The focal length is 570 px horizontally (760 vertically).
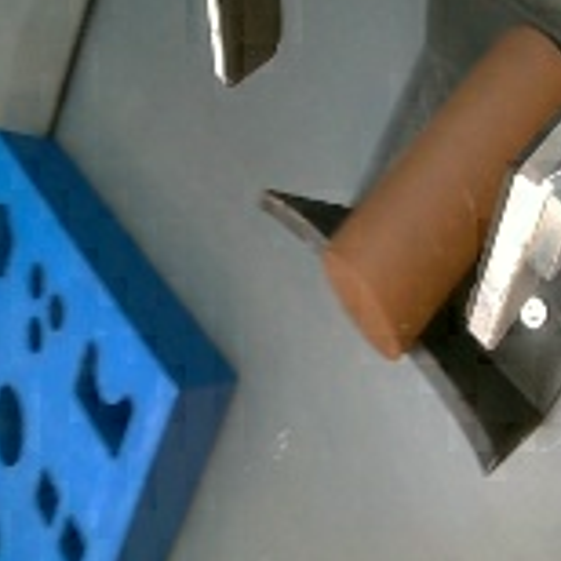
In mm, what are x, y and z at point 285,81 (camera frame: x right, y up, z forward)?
(4, 85, 324)

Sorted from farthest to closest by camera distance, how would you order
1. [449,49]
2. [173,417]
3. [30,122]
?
[30,122], [173,417], [449,49]

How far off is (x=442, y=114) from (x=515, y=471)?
4.95 inches

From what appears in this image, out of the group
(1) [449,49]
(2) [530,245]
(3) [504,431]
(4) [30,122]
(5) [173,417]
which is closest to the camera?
(2) [530,245]

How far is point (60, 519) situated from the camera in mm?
368

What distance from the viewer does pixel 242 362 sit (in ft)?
1.13

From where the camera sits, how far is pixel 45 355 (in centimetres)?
37.8

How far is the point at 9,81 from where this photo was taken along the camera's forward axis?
0.44 metres

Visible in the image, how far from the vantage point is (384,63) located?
11.29 inches

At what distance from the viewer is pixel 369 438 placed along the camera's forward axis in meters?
0.29

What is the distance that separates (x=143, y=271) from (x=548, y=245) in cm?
30.8

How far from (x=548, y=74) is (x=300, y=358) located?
17.1 cm

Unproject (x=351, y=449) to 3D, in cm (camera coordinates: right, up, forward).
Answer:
(3.8, -6.7, 29.8)

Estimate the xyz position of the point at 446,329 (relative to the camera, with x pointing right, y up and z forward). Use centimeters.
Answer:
(7.2, -1.6, 24.2)

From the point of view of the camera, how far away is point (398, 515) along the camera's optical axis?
11.09 inches

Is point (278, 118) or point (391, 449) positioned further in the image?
point (278, 118)

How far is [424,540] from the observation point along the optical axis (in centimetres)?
27.3

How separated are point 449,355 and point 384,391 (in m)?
0.07

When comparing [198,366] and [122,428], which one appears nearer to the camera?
[198,366]

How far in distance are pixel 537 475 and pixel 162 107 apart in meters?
0.28

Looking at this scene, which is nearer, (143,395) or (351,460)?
(351,460)

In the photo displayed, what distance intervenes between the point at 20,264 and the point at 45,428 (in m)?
0.09

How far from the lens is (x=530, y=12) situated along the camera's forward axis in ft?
0.69
